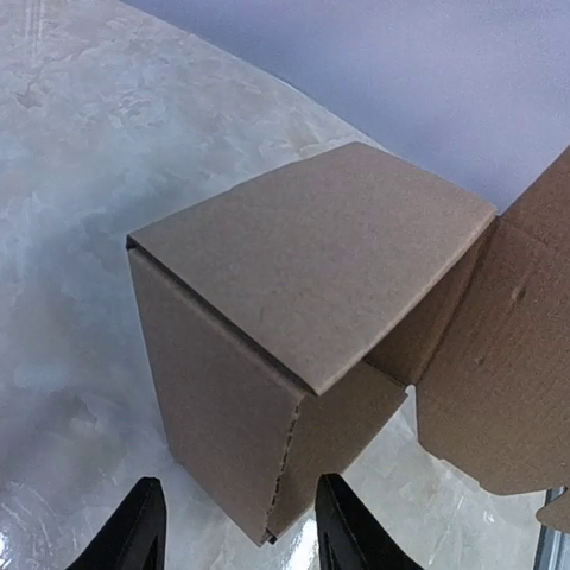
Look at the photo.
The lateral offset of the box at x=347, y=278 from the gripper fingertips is 0.9 inches right.
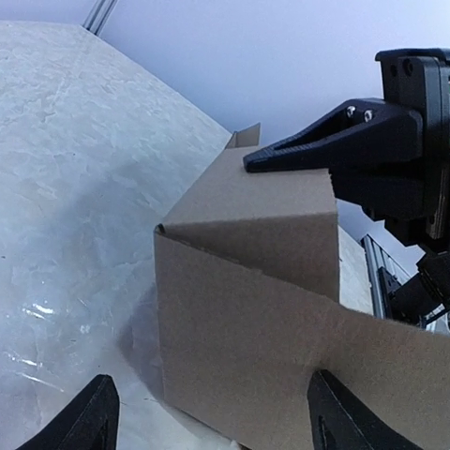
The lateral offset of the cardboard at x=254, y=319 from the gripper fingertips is 0.6 inches right.
